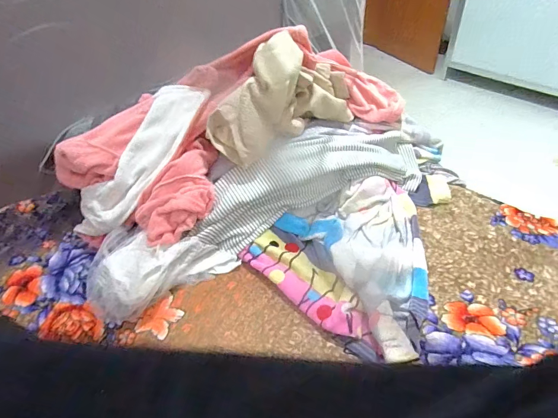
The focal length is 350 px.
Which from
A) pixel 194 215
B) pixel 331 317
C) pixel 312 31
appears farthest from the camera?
pixel 312 31

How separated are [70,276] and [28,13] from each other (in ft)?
2.611

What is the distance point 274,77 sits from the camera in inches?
27.77

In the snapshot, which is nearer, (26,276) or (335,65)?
(26,276)

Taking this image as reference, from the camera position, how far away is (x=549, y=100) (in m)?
2.230

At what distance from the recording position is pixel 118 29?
1.267 m

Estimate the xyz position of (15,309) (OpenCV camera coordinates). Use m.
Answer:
(-0.495, 0.189, 0.702)

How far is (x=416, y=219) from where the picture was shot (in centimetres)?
80.5

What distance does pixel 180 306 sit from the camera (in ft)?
2.324

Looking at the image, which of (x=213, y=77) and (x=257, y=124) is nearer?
(x=257, y=124)

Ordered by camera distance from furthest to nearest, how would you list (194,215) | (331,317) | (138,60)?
(138,60) > (194,215) > (331,317)

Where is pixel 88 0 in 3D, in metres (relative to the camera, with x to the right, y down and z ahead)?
(-0.595, -0.655, 1.155)

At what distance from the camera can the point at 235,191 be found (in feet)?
2.547

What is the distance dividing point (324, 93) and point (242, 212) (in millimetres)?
358

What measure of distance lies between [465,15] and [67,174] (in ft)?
8.692

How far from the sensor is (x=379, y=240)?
2.581 ft

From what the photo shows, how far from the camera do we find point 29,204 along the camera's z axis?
88.0 centimetres

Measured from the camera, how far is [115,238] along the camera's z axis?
0.736 metres

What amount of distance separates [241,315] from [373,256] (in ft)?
0.986

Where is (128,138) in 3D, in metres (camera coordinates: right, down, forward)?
(-0.319, -0.151, 0.778)

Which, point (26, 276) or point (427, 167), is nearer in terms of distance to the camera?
point (26, 276)

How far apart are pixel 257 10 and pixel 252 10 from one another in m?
0.037

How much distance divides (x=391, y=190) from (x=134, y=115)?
618mm
